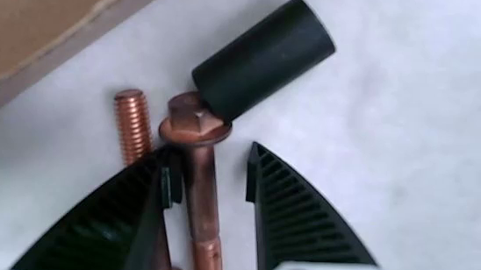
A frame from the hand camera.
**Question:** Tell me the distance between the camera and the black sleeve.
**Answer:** 103mm.

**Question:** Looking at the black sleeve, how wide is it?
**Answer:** 18mm.

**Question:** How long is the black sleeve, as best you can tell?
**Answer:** 37mm.

